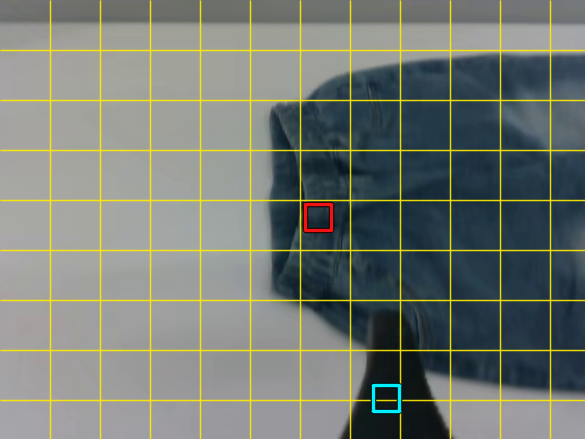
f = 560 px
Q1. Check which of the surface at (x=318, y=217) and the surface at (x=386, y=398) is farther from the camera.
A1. the surface at (x=318, y=217)

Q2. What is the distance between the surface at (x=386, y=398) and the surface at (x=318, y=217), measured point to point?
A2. 43.6 centimeters

